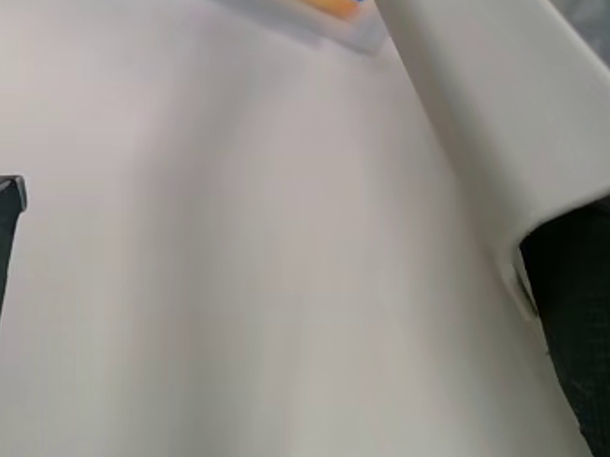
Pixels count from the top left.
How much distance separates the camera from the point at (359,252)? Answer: 25.0cm
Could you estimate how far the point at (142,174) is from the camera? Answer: 24.8cm
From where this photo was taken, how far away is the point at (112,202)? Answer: 23.3cm
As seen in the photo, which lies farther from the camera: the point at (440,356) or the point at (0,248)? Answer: the point at (440,356)
